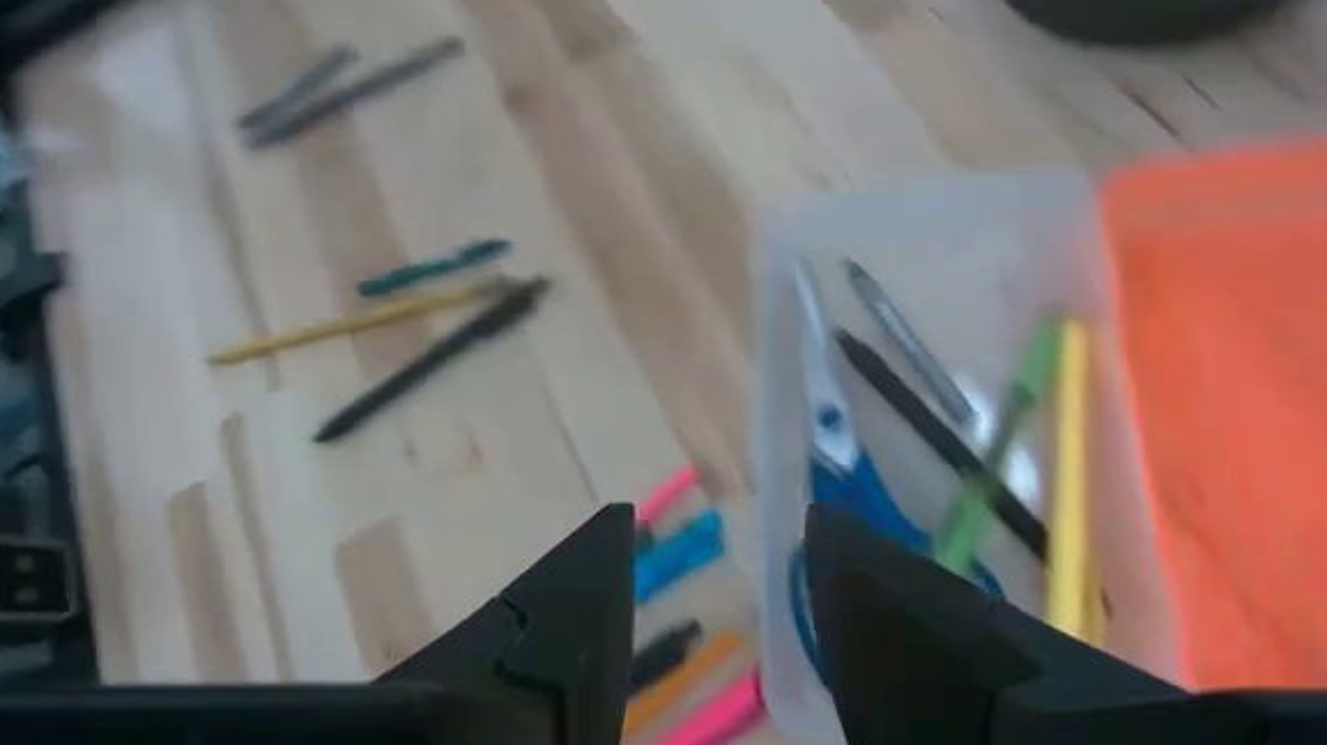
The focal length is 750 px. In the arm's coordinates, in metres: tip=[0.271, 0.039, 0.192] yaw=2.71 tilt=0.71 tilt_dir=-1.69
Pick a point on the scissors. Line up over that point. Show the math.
Scissors: pixel (849, 488)
Going straight down, the gripper lands at: (809, 605)
Offset right in the picture ≈ 0.020 m
Offset up in the picture ≈ 0.045 m
Picture right, in the arm's axes = (cos(yaw), sin(yaw)) = (cos(2.71), sin(2.71)) = (-0.908, 0.418)
Picture up, in the arm's axes = (-sin(yaw), cos(yaw)) = (-0.418, -0.908)
Move = offset right × picture right + offset up × picture up = 0.020 × (-0.908, 0.418) + 0.045 × (-0.418, -0.908) = (-0.037, -0.033) m
Target = tip + move = (0.271, 0.039) + (-0.037, -0.033) = (0.234, 0.006) m
Distance to move = √((-0.037)² + (-0.033)²) = 0.050 m
Lined up before moving (within 0.02 m)? 0.050 ≥ 0.02, so no
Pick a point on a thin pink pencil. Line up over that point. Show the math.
Thin pink pencil: pixel (732, 711)
Going straight down, the gripper lands at: (809, 605)
Offset right in the picture ≈ -0.031 m
Offset up in the picture ≈ -0.040 m
Picture right, in the arm's axes = (cos(yaw), sin(yaw)) = (cos(2.71), sin(2.71)) = (-0.908, 0.418)
Picture up, in the arm's axes = (-sin(yaw), cos(yaw)) = (-0.418, -0.908)
Move = offset right × picture right + offset up × picture up = -0.031 × (-0.908, 0.418) + (-0.040) × (-0.418, -0.908) = (0.045, 0.023) m
Target = tip + move = (0.271, 0.039) + (0.045, 0.023) = (0.316, 0.062) m
Distance to move = √(0.045² + 0.023²) = 0.051 m
Lined up before moving (within 0.02 m)? 0.051 ≥ 0.02, so no
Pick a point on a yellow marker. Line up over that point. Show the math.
Yellow marker: pixel (410, 306)
Going straight down, the gripper lands at: (809, 605)
Offset right in the picture ≈ -0.198 m
Offset up in the picture ≈ 0.154 m
Picture right, in the arm's axes = (cos(yaw), sin(yaw)) = (cos(2.71), sin(2.71)) = (-0.908, 0.418)
Picture up, in the arm's axes = (-sin(yaw), cos(yaw)) = (-0.418, -0.908)
Move = offset right × picture right + offset up × picture up = -0.198 × (-0.908, 0.418) + 0.154 × (-0.418, -0.908) = (0.115, -0.223) m
Target = tip + move = (0.271, 0.039) + (0.115, -0.223) = (0.386, -0.184) m
Distance to move = √(0.115² + (-0.223)²) = 0.251 m
Lined up before moving (within 0.02 m)? 0.251 ≥ 0.02, so no
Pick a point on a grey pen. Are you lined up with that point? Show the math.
Grey pen: pixel (953, 401)
Going straight down, the gripper lands at: (809, 605)
Offset right in the picture ≈ 0.063 m
Offset up in the picture ≈ 0.080 m
Picture right, in the arm's axes = (cos(yaw), sin(yaw)) = (cos(2.71), sin(2.71)) = (-0.908, 0.418)
Picture up, in the arm's axes = (-sin(yaw), cos(yaw)) = (-0.418, -0.908)
Move = offset right × picture right + offset up × picture up = 0.063 × (-0.908, 0.418) + 0.080 × (-0.418, -0.908) = (-0.091, -0.046) m
Target = tip + move = (0.271, 0.039) + (-0.091, -0.046) = (0.180, -0.007) m
Distance to move = √((-0.091)² + (-0.046)²) = 0.102 m
Lined up (within 0.02 m)? 0.102 ≥ 0.02, so no
